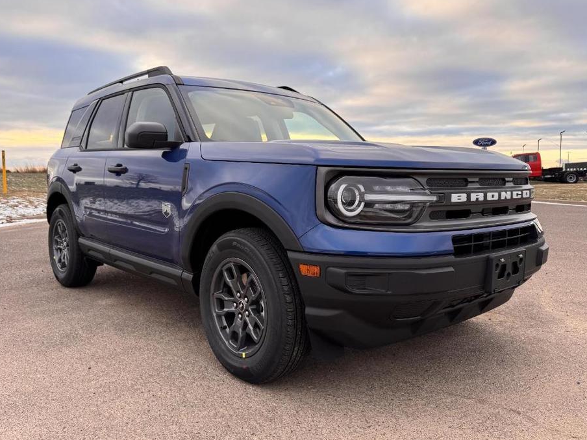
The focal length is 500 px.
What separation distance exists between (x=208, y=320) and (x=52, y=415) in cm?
98

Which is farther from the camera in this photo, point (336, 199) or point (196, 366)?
point (196, 366)

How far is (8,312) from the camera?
4258mm

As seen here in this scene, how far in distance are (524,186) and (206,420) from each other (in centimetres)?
229

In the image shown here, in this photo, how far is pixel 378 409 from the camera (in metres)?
2.62

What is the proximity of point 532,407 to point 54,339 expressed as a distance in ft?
10.2

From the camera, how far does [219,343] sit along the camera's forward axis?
3040 mm

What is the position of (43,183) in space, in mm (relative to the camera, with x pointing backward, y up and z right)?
(-20074, 1476, -10065)

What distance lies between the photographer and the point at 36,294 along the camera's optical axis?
16.0 ft

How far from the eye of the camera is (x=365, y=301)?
236 cm

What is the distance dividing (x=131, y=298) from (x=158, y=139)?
2.05m

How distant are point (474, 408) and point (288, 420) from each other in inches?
38.3

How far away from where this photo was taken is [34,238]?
27.7ft

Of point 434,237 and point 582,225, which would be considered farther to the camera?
point 582,225

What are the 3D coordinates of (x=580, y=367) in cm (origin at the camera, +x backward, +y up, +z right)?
(-312, -92, 178)

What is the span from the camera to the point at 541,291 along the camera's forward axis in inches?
193

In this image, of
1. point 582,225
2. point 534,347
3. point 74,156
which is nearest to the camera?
point 534,347

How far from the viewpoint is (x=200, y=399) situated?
2.70 metres

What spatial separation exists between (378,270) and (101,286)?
3.76m

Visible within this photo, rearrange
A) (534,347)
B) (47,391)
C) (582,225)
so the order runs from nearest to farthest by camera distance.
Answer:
(47,391) < (534,347) < (582,225)

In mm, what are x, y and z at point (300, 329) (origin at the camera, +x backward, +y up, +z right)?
(-2604, -569, 39)

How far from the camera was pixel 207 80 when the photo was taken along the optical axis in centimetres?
389

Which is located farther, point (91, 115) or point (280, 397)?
point (91, 115)
